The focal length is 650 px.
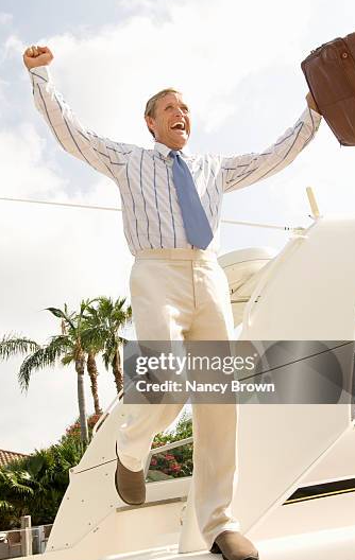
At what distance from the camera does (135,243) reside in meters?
2.82

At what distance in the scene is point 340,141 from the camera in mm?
3125

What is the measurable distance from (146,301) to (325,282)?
141cm

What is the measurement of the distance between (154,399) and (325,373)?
1.24m

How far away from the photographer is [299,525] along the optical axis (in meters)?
3.25

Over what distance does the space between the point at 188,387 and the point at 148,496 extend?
332 cm

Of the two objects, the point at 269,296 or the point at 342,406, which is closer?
the point at 342,406

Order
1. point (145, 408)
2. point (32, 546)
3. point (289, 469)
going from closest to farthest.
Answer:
point (145, 408) → point (289, 469) → point (32, 546)

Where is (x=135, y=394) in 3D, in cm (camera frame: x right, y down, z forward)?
(-17, 46, 263)

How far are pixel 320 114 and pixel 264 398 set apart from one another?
1547 mm

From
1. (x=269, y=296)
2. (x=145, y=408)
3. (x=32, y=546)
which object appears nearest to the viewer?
(x=145, y=408)

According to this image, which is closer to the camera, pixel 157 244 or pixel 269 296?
pixel 157 244

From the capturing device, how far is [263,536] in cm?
317

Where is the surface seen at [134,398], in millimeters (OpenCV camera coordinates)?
(-173, 476, 2630)

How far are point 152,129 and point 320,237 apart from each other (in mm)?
1468

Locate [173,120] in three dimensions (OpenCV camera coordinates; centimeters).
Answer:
(-2, -74, 300)

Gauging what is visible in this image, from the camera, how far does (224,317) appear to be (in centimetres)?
279

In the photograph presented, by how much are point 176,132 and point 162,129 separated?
72 millimetres

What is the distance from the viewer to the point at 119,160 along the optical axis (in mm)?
2955

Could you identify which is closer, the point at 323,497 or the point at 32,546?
the point at 323,497

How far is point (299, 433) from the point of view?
3.32 metres

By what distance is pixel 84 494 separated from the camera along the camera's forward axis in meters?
5.57

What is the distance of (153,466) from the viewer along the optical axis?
594 cm
